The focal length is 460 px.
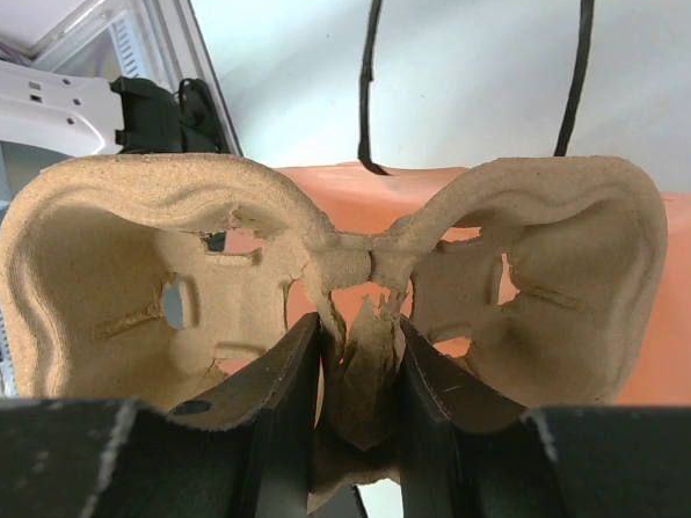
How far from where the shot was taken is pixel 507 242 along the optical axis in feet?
0.533

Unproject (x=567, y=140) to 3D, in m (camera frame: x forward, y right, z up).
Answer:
(0.396, 0.197, 0.105)

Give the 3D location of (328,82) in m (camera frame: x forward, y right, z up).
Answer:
(0.500, -0.018, 0.193)

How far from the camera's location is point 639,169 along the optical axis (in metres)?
0.124

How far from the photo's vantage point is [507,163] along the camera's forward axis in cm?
11.3

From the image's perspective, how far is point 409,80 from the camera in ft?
1.521

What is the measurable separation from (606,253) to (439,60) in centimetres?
36.4

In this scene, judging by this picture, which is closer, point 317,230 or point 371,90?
point 317,230

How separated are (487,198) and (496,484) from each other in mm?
83

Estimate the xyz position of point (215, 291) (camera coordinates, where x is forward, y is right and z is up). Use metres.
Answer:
(0.168, -0.048, -0.012)

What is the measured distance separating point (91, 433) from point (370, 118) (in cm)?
47.5

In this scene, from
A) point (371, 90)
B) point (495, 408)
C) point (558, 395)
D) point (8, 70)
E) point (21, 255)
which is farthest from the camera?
point (371, 90)

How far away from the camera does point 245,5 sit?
1.795ft

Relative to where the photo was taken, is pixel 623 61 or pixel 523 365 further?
pixel 623 61

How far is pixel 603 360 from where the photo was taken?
0.152 meters

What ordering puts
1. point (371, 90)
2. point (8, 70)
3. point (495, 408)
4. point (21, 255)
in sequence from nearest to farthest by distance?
point (495, 408), point (21, 255), point (8, 70), point (371, 90)

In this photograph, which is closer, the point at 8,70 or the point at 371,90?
the point at 8,70

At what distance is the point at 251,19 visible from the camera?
54.3 cm

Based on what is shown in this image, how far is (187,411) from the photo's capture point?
7.0 centimetres

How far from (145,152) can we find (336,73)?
0.216m

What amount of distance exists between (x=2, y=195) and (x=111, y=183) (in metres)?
0.741

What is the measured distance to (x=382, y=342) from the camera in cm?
12.4

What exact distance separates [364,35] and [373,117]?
3.58 inches
